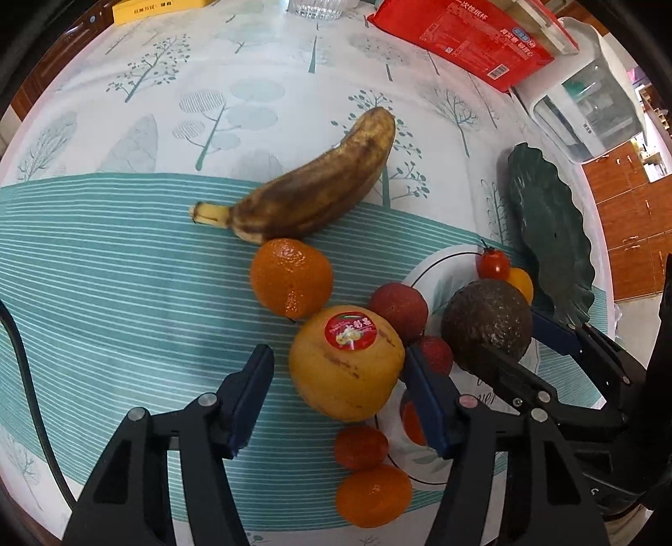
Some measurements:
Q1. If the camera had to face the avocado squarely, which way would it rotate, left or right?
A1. right

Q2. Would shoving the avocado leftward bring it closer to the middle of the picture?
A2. yes

